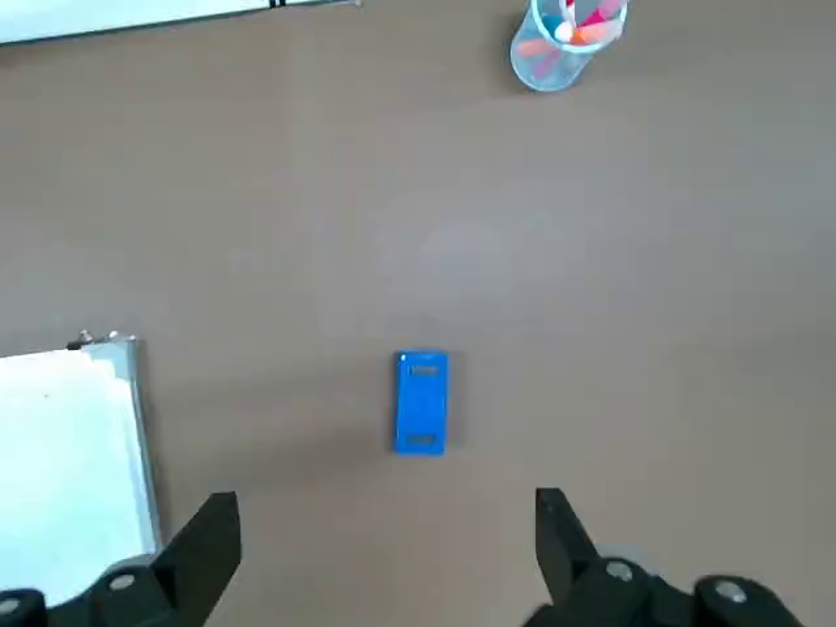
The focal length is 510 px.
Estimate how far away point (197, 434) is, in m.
0.558
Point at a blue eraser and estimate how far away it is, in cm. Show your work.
Pixel: (422, 369)
Edges: (419, 453), (422, 350)
Span in the image = √((422 - 419)² + (453 - 350)²) = 103 px
Actual span ≈ 11.0 cm
Distance from the camera = focal length · actual span / span in the image = 510 · 11.0 / 103 = 54.5 cm
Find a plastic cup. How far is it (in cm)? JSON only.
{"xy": [546, 64], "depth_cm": 51.4}
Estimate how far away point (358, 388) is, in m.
0.561
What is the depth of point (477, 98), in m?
0.556
